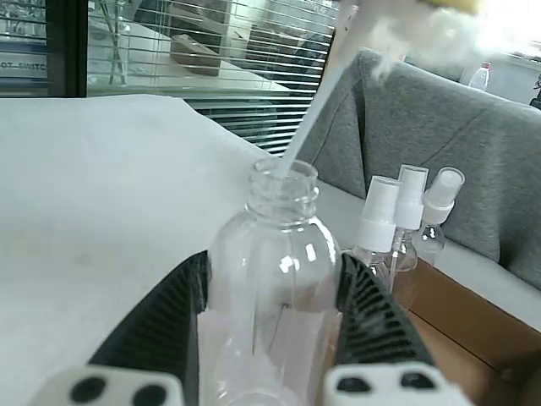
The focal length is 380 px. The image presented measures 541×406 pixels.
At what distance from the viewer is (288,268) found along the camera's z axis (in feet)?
0.41

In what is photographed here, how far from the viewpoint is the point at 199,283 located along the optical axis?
0.12 meters

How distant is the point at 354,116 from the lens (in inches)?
18.90

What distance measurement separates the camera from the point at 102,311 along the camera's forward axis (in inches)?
10.50

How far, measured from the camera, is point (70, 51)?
0.58 meters

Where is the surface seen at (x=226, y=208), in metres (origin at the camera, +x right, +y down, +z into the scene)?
(-0.056, 0.006, 0.425)

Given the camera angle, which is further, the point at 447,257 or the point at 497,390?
the point at 447,257

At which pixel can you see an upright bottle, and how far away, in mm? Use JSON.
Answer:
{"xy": [275, 279], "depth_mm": 127}

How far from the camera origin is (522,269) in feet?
1.39

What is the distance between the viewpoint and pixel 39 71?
2.016 feet

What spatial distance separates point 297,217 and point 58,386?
0.08m

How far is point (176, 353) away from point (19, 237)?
28.4 centimetres

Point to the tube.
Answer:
(308,118)

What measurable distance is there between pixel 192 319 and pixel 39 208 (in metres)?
0.30

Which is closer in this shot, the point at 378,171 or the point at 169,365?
the point at 169,365

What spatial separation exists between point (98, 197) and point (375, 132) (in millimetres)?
324

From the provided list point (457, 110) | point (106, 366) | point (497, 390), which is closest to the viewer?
point (106, 366)

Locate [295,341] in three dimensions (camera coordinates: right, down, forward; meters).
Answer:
(0.007, 0.050, 0.138)

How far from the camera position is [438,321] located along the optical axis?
32.7 cm
